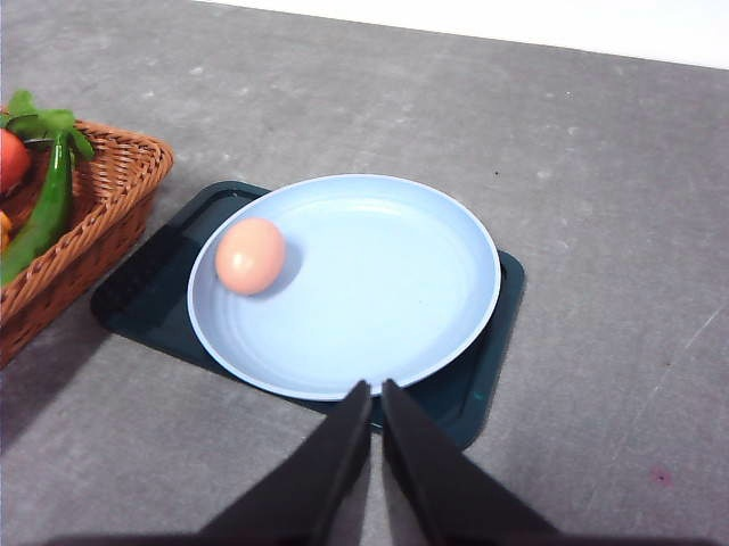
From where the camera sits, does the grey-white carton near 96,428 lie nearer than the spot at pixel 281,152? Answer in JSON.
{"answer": null}

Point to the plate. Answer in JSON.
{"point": [376, 331]}

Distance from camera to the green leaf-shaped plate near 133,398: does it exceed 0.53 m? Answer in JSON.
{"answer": null}

